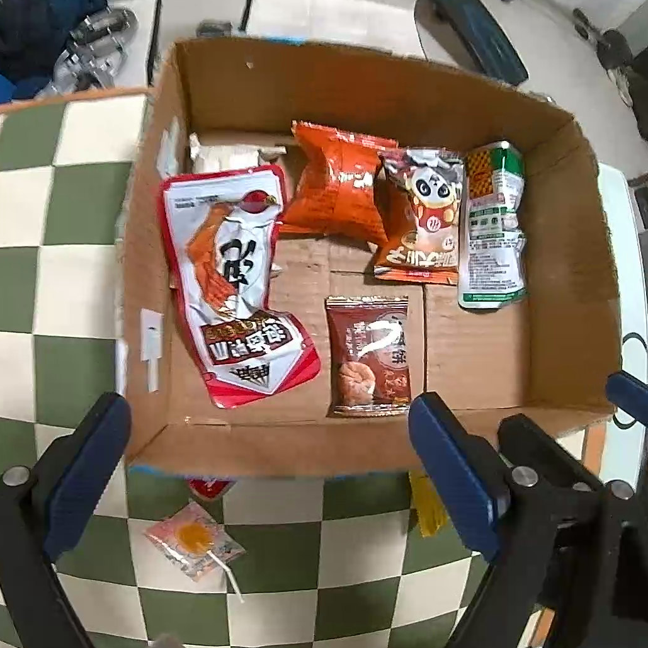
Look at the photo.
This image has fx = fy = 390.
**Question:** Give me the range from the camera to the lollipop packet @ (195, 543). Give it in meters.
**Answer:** About 0.260 meters.

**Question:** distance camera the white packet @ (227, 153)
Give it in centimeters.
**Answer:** It's roughly 26.9 centimeters from the lens.

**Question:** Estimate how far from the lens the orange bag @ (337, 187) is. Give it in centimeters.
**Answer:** It's about 26.1 centimeters away.

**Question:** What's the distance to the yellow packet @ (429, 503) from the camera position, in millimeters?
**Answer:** Its depth is about 259 millimeters.

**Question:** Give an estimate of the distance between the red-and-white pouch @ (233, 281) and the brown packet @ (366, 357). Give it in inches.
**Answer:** ~4.4 inches

